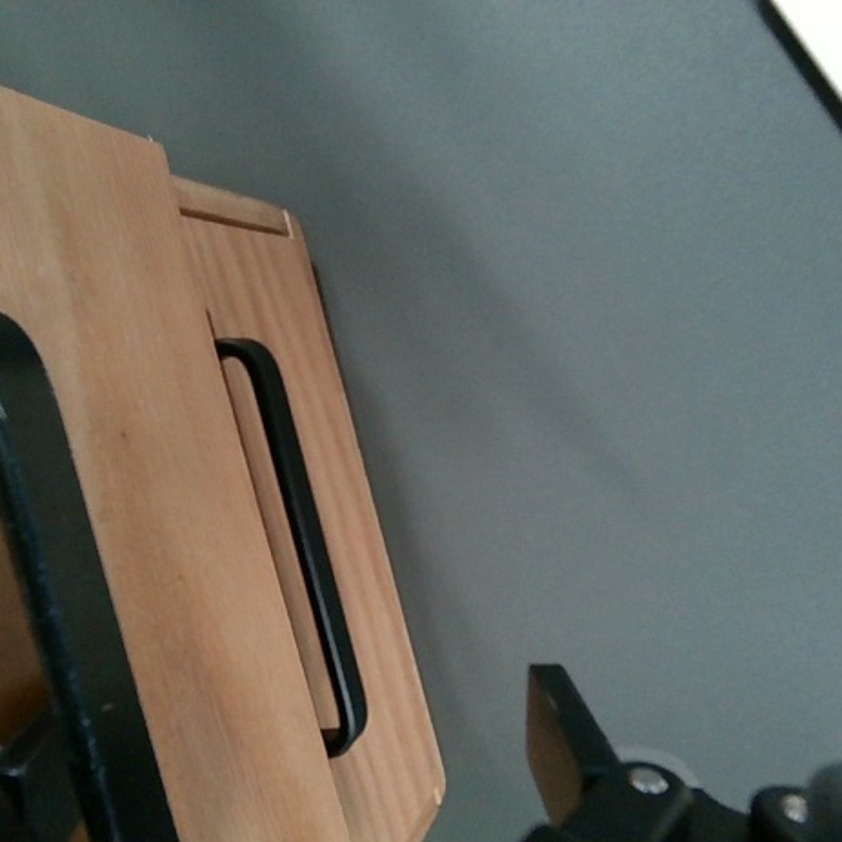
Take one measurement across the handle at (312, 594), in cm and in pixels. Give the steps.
True size ≈ 16.2 cm
Opposite edges: (243, 338), (352, 740)
Size in pixels = sqrt((352 - 243)^2 + (740 - 338)^2) = 417 px
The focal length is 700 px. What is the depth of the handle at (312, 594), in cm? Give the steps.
Distance from the camera = focal length * true size / size in pixels = 700 * 16.2 / 417 = 27.2 cm
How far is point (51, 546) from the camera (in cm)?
10.7
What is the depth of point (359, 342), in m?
0.39
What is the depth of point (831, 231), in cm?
29.0
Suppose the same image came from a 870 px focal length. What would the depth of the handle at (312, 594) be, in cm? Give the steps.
Distance from the camera = focal length * true size / size in pixels = 870 * 16.2 / 417 = 33.8 cm
